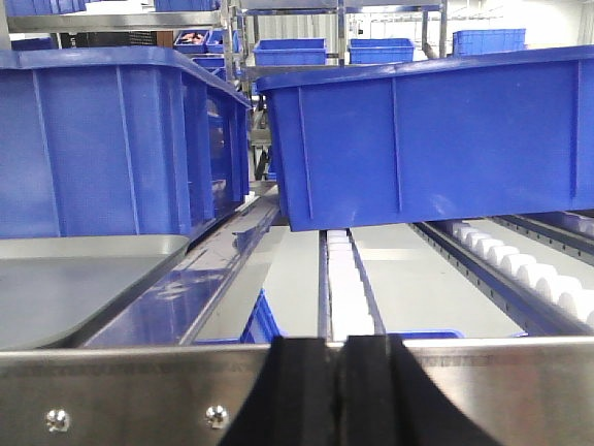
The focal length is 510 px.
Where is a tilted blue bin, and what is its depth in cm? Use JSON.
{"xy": [464, 135], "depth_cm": 55.0}
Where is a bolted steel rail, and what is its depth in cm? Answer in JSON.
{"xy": [125, 396], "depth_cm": 17.7}
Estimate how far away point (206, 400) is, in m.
0.176
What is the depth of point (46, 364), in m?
0.177
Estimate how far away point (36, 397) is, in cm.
17.8
